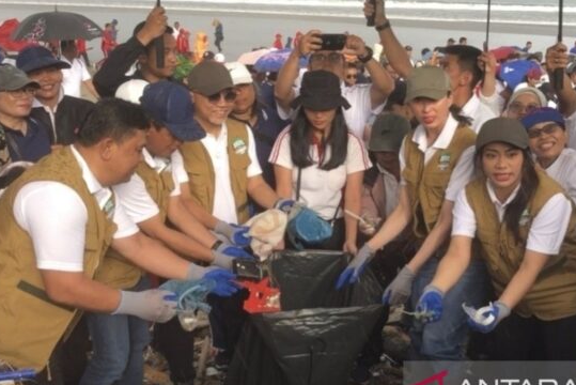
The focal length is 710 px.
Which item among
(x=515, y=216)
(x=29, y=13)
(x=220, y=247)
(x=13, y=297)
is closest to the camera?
(x=13, y=297)

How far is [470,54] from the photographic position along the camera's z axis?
4.26 meters

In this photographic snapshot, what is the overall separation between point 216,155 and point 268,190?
0.37 m

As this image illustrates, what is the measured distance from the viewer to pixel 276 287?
11.6 ft

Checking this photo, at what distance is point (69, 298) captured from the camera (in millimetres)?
2577

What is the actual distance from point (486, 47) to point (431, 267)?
87.7 inches

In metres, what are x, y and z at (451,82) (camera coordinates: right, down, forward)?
(0.90, -0.60, 3.91)

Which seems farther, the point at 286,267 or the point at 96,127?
the point at 286,267

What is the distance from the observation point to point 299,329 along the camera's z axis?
10.2ft

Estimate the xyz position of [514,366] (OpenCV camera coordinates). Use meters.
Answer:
(1.06, 0.81, 3.30)

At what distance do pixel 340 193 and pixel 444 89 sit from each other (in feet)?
2.91

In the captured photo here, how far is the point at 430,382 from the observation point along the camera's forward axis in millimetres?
3221

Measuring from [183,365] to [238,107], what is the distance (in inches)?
59.3

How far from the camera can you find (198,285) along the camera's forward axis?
3.09 meters

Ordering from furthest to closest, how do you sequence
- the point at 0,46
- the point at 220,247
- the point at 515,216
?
the point at 0,46, the point at 220,247, the point at 515,216

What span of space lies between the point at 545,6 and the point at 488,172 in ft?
174

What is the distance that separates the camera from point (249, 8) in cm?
4672

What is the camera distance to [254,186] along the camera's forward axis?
400 centimetres

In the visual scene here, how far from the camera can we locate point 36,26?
31.7 ft

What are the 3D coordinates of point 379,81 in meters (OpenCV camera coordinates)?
(0.57, -0.68, 4.37)

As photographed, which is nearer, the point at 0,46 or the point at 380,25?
the point at 380,25

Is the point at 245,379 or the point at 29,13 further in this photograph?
the point at 29,13

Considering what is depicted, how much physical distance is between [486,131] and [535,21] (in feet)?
126
